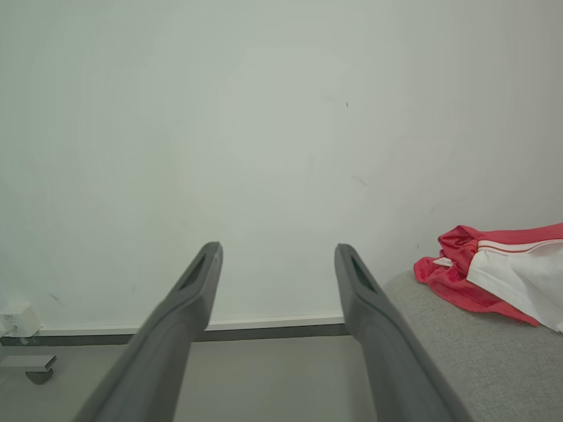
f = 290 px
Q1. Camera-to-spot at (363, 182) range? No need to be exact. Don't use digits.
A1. six hundred thirty-eight millimetres

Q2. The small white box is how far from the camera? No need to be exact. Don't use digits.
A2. eight hundred seven millimetres

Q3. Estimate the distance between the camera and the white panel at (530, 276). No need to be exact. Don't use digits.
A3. two hundred ninety-one millimetres

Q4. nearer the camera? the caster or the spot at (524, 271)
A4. the spot at (524, 271)

